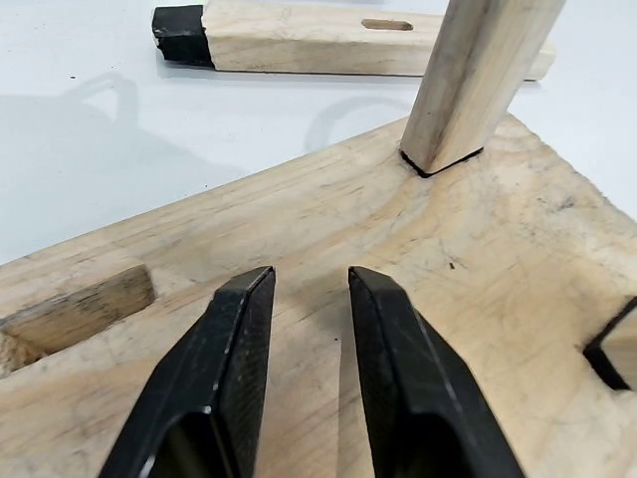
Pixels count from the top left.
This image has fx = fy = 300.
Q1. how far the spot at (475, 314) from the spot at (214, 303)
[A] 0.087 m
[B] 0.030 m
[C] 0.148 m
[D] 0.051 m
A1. A

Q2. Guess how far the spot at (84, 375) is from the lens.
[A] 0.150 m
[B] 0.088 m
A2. B

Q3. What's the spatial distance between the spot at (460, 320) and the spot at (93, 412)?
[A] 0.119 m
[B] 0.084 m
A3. A

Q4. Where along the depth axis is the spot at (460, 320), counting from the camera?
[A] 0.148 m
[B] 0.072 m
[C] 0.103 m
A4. C

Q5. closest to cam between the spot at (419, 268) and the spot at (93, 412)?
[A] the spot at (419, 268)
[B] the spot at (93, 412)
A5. B

